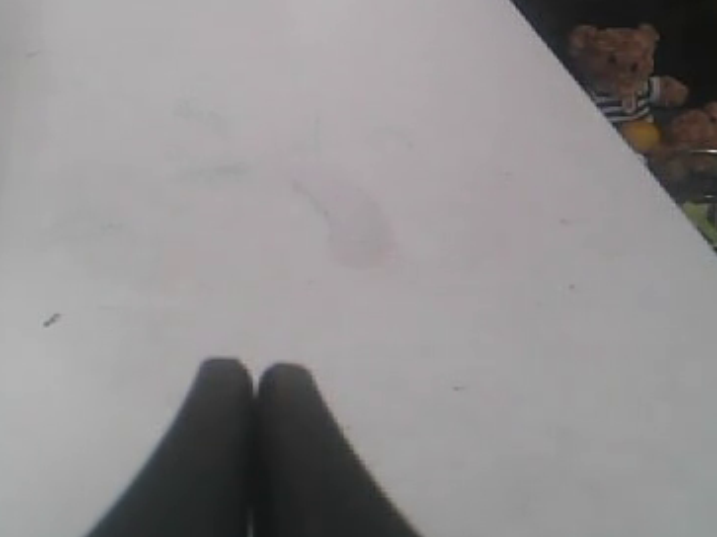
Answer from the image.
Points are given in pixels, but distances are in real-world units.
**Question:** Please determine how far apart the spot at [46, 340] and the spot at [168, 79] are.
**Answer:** About 16.8cm apart.

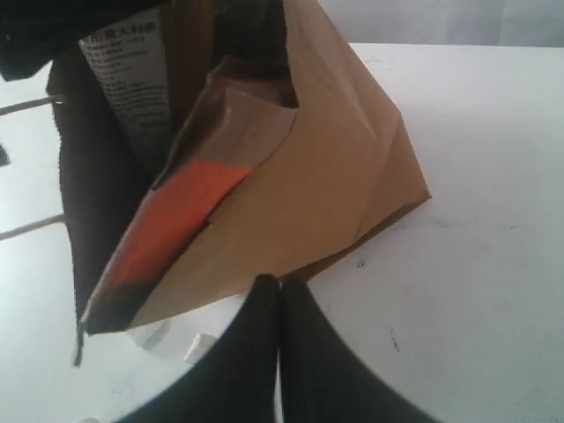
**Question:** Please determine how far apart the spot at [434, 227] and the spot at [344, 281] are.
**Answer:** About 8.7cm apart.

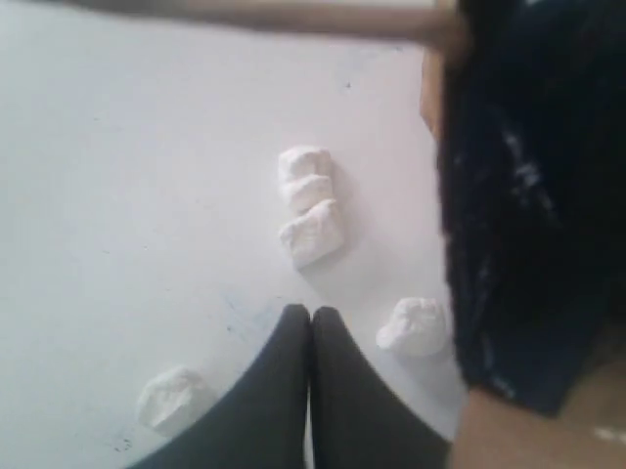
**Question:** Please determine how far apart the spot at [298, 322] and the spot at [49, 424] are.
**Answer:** About 13.2cm apart.

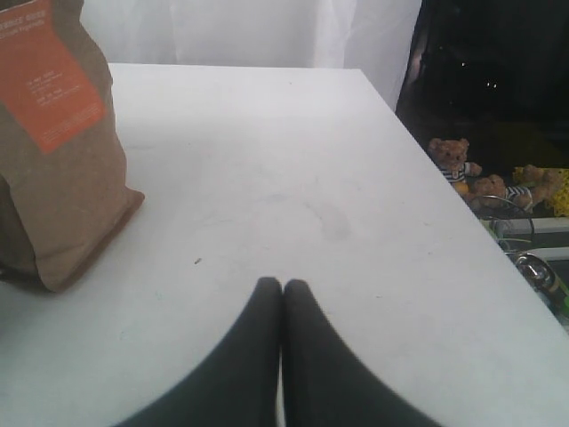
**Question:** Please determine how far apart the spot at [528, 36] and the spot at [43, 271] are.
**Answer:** About 122.0cm apart.

